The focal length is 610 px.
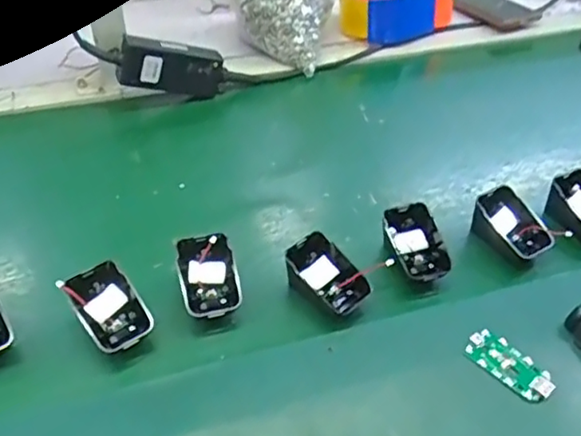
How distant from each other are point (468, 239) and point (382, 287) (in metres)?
0.099

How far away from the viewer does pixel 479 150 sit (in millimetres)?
661

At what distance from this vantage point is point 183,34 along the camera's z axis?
2.884 feet

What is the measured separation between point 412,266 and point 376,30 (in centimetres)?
43.5

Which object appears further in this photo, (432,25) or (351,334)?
(432,25)

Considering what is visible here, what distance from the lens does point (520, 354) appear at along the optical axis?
0.456 m

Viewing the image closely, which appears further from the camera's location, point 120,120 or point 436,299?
point 120,120

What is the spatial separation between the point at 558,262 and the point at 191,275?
0.318 meters

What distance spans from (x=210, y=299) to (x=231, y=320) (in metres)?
0.024

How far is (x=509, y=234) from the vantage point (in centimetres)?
55.4

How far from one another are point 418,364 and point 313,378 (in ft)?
0.263

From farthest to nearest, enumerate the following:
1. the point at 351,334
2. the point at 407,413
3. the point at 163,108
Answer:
1. the point at 163,108
2. the point at 351,334
3. the point at 407,413

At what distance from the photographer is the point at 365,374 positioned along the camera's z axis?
1.445 ft

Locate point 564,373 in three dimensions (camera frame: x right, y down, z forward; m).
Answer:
(0.200, 0.113, 0.446)

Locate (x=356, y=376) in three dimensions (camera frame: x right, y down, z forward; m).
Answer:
(0.047, 0.114, 0.438)

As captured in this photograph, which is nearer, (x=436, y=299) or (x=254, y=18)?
(x=436, y=299)

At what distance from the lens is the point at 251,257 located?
0.537 metres

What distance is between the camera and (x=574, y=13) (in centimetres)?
98.4

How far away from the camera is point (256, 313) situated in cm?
49.2

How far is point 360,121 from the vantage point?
0.698m

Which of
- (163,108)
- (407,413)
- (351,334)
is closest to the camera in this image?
(407,413)

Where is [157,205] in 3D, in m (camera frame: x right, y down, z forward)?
(-0.128, -0.012, 0.590)

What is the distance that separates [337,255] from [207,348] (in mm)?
129
